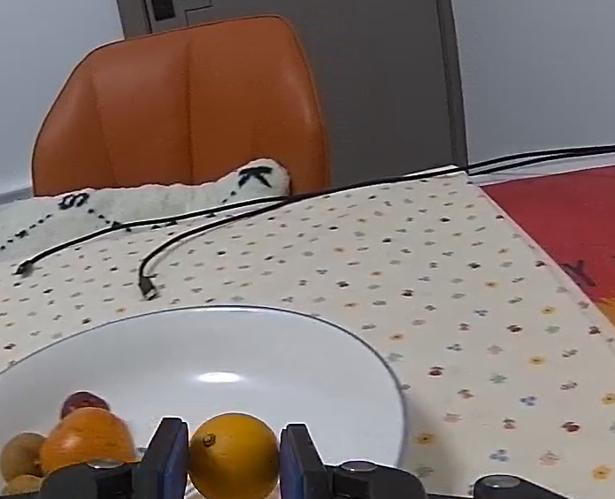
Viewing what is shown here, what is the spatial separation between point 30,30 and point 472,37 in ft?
3.913

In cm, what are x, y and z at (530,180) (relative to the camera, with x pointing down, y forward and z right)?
(-6.4, 57.7, 20.3)

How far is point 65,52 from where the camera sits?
166.3 centimetres

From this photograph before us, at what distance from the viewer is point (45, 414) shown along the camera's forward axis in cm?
30.5

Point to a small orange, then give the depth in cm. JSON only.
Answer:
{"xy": [234, 459], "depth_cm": 12.7}

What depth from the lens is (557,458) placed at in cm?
25.8

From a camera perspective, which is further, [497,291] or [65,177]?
[65,177]

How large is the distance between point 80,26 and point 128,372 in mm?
1562

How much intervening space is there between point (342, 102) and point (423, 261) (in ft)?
4.692

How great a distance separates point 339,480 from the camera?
0.333 feet

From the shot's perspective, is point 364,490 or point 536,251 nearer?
point 364,490

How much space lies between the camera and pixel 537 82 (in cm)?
138.5

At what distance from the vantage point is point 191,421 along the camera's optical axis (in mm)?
310

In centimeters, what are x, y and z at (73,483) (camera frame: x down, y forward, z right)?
(3.3, 8.5, -3.3)

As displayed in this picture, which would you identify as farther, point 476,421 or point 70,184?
point 70,184

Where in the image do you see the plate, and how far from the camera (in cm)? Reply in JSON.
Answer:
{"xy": [344, 366], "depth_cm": 29.3}

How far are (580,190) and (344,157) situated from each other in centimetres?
136.7

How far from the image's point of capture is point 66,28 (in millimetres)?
1640

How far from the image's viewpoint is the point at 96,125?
0.998 metres
